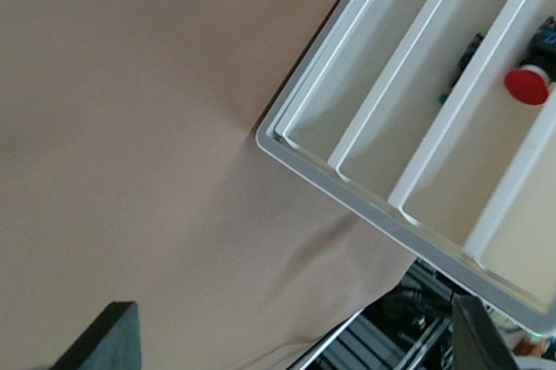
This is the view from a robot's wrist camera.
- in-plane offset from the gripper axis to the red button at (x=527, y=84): 17.2 centimetres right; 5.9 centimetres up
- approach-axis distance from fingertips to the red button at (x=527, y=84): 28.2 centimetres
